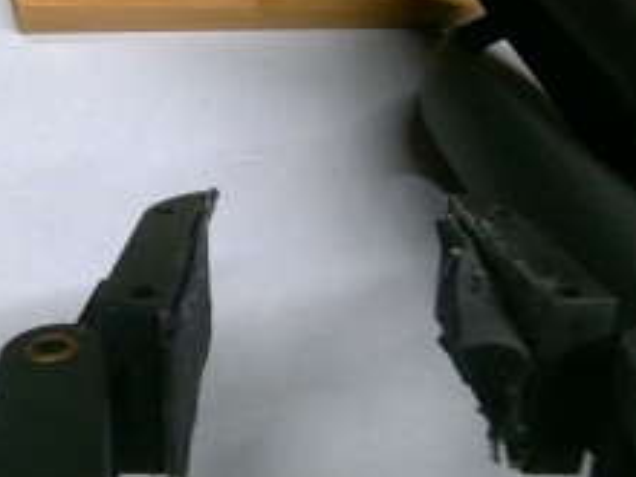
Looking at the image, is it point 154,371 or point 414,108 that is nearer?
point 154,371

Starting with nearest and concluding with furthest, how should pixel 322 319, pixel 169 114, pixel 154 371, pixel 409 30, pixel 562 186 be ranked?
1. pixel 154 371
2. pixel 562 186
3. pixel 322 319
4. pixel 169 114
5. pixel 409 30

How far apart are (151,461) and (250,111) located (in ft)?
0.43

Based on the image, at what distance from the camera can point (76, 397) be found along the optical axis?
6.0 cm

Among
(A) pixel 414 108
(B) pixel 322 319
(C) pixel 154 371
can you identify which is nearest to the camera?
(C) pixel 154 371

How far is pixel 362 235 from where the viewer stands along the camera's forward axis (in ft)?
0.57

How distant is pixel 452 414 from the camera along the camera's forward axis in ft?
0.50

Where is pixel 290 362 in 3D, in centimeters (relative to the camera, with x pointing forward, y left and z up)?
(14.5, 0.7, -2.8)

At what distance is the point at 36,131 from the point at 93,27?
47mm

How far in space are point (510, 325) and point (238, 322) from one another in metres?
0.08

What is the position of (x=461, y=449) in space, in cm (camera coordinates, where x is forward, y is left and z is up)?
(14.7, -3.2, -4.8)

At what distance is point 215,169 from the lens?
172mm

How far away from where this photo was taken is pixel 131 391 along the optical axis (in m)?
0.07

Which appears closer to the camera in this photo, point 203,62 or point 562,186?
point 562,186

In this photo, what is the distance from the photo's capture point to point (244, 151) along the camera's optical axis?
0.18 m

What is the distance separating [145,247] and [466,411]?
0.10m

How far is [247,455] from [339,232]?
66mm

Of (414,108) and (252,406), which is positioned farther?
(414,108)

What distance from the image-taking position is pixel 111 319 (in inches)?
2.79

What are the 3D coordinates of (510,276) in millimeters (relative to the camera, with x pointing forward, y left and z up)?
(85, -25, -5)

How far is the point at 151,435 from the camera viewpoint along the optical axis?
0.07m

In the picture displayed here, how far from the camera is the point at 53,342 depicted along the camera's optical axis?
6.9cm

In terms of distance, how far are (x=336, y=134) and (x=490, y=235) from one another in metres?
0.11
